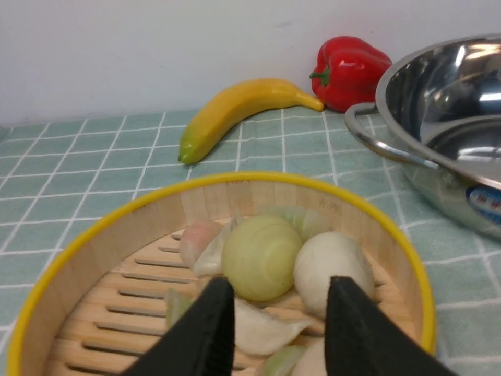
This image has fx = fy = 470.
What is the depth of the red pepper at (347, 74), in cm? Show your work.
True size ≈ 7.8 cm
Opposite edges: (332, 108), (363, 40)
Size in the image = √((363 − 332)² + (108 − 40)²) = 75 px
Distance from the camera = focal length × true size ÷ size in the image = 470 × 7.8 ÷ 75 = 48.9 cm
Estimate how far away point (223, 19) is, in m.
0.51
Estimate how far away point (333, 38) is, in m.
0.52
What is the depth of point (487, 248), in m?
0.34
